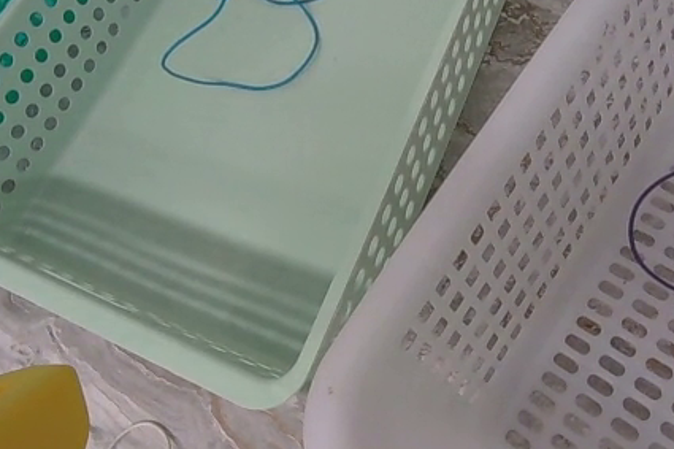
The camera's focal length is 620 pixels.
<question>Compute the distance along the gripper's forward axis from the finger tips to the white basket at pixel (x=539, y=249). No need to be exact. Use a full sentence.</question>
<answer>The forward distance from the fingertips along the gripper's axis to the white basket at pixel (x=539, y=249) is 14 centimetres.</answer>
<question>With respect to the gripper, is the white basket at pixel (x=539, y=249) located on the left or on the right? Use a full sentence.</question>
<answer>To reach the white basket at pixel (x=539, y=249), the hand has to go right.</answer>
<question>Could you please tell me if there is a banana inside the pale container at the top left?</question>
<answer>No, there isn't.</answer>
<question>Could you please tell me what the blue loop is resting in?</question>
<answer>The blue loop is resting in the light green basket.</answer>
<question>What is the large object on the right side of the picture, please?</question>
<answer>A white plastic basket</answer>
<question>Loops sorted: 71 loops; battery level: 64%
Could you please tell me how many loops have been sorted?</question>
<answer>71 loops have been sorted.</answer>
